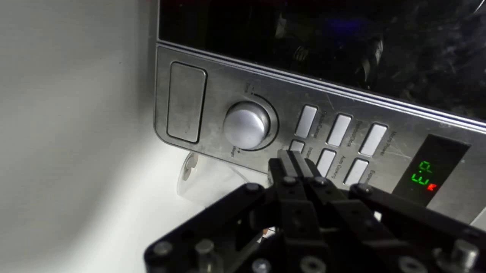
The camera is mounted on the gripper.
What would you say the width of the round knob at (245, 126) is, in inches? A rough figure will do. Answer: 1 in.
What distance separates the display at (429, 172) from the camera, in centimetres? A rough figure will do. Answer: 17 cm.
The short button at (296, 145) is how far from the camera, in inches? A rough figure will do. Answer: 7 in.
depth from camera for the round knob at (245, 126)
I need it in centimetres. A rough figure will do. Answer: 18 cm.
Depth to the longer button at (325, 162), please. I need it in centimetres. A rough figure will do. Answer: 19 cm.
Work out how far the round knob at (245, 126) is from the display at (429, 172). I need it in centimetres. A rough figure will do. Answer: 12 cm.
